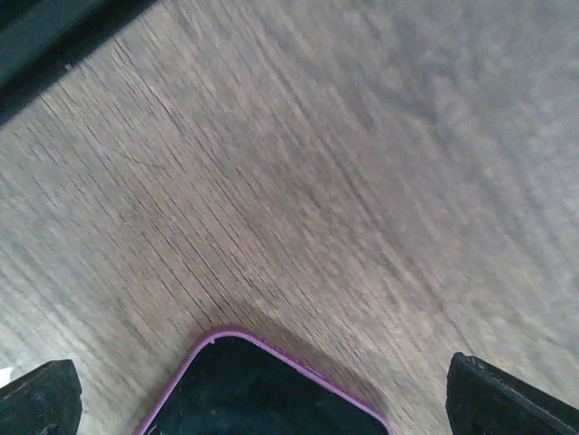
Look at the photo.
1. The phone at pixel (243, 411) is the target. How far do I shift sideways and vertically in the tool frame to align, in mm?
left by 6mm / down by 23mm
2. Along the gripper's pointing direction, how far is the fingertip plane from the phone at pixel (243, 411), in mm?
12mm
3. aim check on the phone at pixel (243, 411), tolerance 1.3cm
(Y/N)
N
